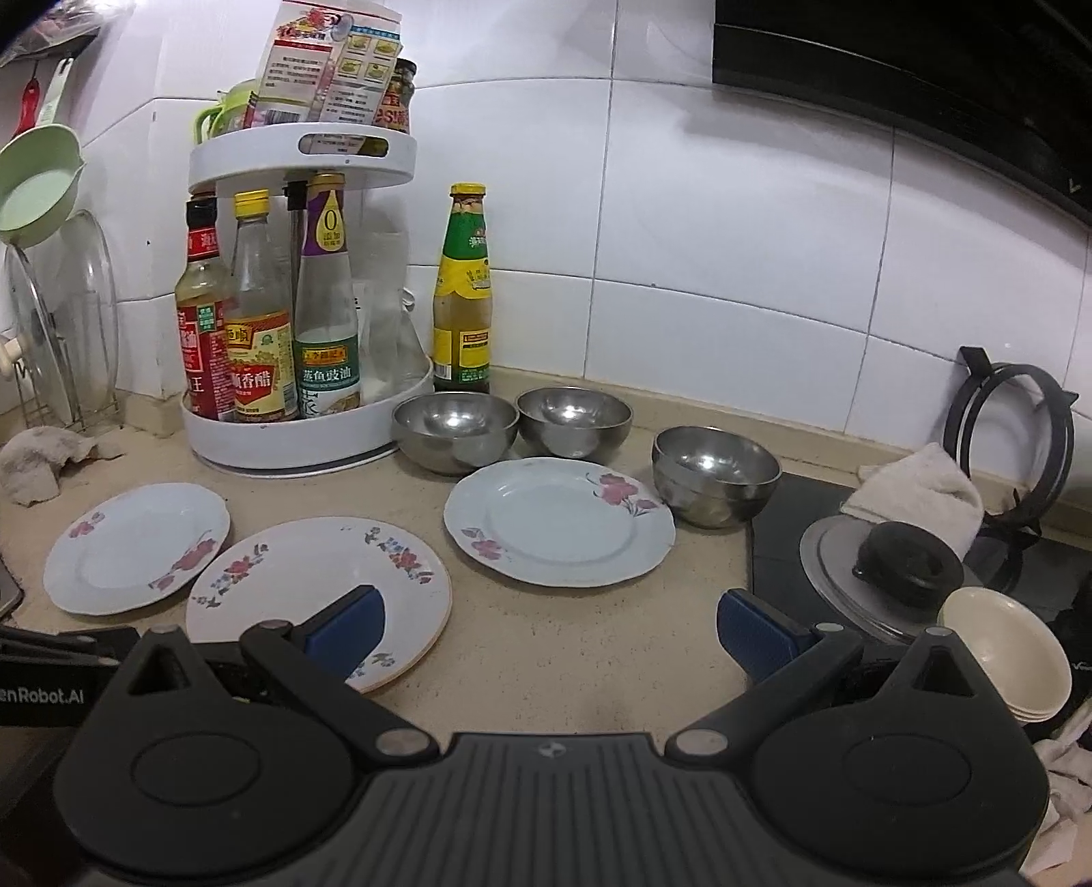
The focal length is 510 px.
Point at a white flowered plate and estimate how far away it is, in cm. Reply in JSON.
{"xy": [544, 522], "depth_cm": 38.8}
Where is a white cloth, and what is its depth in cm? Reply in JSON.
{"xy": [923, 490], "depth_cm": 43.3}
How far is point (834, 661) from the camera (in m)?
0.072
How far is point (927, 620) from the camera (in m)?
0.287
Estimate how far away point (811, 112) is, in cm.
38.8
